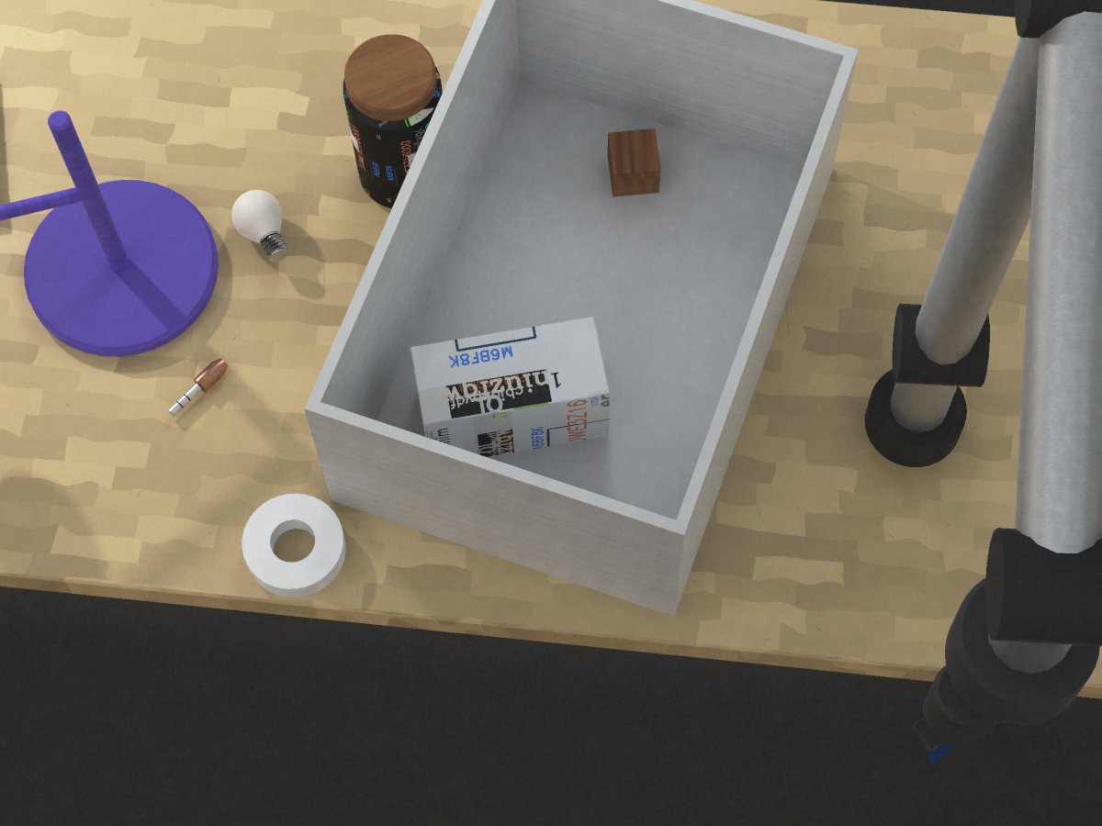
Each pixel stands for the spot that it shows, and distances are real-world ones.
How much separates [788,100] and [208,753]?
1.150 meters

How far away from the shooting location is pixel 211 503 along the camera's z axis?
1608mm

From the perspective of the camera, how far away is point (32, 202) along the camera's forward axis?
1.548 metres

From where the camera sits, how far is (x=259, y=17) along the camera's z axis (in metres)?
1.767

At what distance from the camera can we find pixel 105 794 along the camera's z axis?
2.425 metres

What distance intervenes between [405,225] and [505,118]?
23.3 cm

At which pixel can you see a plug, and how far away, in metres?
[201, 384], 1.631 metres

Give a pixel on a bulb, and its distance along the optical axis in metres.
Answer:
[261,222], 1.660 metres

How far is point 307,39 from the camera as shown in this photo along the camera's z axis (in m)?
1.759

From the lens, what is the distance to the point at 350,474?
1540 mm

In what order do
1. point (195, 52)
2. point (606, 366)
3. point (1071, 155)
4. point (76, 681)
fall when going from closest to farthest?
point (1071, 155) → point (606, 366) → point (195, 52) → point (76, 681)

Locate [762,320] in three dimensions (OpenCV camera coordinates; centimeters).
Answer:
(14.1, -6.1, 148.6)

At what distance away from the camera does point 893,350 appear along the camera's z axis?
1515mm

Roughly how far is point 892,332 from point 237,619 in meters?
1.079

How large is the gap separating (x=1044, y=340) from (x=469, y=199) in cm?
73.1

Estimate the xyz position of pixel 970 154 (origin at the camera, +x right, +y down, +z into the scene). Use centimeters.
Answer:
(32.1, -19.8, 171.1)

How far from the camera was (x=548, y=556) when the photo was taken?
1.548 m

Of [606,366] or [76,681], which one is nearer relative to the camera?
[606,366]

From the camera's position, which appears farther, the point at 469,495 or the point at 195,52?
the point at 195,52
